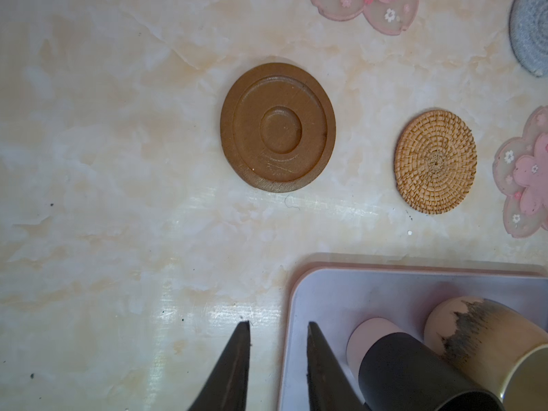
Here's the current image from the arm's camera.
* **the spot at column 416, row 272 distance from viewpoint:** 0.25 m
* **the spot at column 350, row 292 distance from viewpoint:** 0.25 m
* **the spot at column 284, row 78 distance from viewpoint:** 0.21 m
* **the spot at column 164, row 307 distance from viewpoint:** 0.22 m
